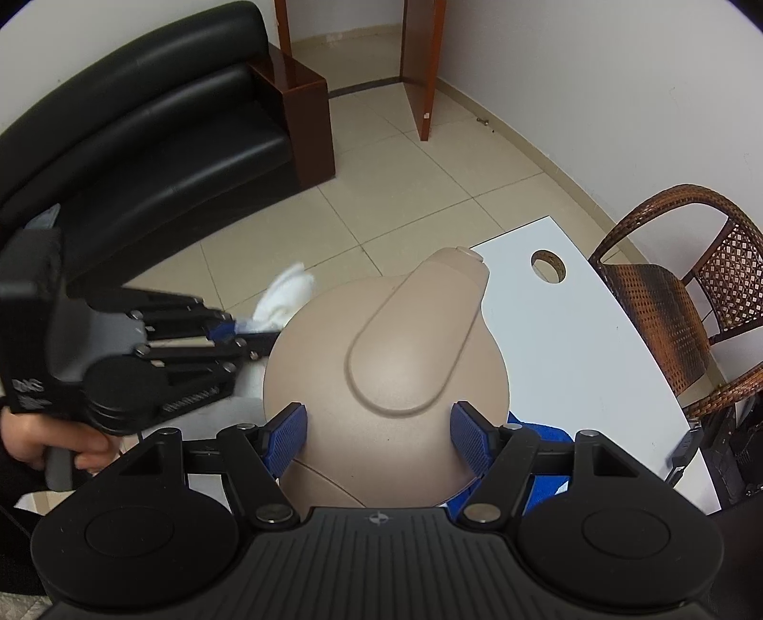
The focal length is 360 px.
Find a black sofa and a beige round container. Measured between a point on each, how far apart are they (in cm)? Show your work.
Black sofa: pixel (143, 133), depth ≈ 120.7 cm
Beige round container: pixel (401, 353), depth ≈ 18.6 cm
Gap in the image plane ≈ 142.0 cm
Depth gap = 120.7 - 18.6 = 102.1 cm
Distance = √(gap in the image plane² + depth gap²) = √(142.0² + 102.1²) = 174.9 cm
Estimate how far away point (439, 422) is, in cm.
17.4
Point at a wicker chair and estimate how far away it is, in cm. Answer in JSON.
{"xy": [668, 295], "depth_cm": 89.6}
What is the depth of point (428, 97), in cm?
159.8
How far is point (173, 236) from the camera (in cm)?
135.4
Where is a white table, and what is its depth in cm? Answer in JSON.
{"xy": [572, 343], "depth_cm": 45.5}
